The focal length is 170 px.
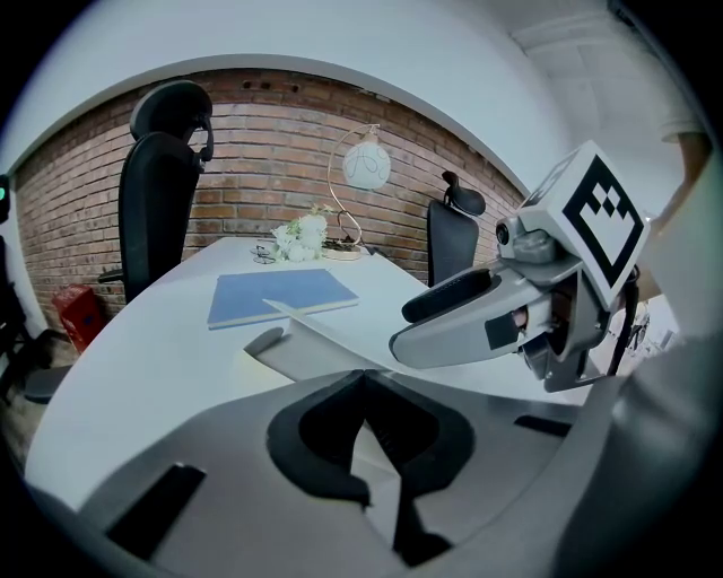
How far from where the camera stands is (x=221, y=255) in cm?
37.0

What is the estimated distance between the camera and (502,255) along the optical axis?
125 millimetres

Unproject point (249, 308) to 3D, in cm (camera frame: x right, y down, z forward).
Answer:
(-15.4, 2.6, 19.9)

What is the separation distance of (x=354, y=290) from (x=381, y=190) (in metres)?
0.622

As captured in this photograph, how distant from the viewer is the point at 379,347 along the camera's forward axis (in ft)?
0.653

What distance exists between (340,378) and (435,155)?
1.067m

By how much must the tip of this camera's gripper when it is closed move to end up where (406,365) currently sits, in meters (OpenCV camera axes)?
(0.019, -0.002, -0.002)

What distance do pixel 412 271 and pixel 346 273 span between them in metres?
0.698

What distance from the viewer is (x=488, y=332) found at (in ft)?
0.258

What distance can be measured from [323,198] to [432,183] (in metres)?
0.584

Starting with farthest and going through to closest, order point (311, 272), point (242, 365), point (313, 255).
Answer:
point (313, 255) → point (311, 272) → point (242, 365)

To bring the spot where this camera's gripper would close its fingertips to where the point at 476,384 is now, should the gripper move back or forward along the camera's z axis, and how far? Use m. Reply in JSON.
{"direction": "forward", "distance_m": 0.048}

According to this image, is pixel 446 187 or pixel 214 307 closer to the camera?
pixel 214 307

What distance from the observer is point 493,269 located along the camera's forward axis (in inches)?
4.96

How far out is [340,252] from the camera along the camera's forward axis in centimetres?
49.0

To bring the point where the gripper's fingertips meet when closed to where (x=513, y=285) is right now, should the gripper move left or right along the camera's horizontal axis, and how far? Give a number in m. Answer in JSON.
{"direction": "right", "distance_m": 0.078}

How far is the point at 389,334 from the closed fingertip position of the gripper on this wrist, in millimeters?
119

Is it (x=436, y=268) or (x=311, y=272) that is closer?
(x=311, y=272)

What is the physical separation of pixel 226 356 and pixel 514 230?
279mm

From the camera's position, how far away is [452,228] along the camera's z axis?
728 millimetres

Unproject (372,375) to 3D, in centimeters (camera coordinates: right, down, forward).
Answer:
(0.4, 5.3, 9.8)

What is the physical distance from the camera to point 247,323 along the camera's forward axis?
0.604ft

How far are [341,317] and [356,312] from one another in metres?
0.029

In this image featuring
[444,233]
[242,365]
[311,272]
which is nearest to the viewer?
[242,365]

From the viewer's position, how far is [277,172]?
21.46 inches

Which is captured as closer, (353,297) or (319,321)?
(319,321)

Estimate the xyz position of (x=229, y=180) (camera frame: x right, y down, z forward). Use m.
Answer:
(-0.522, -0.420, 0.485)
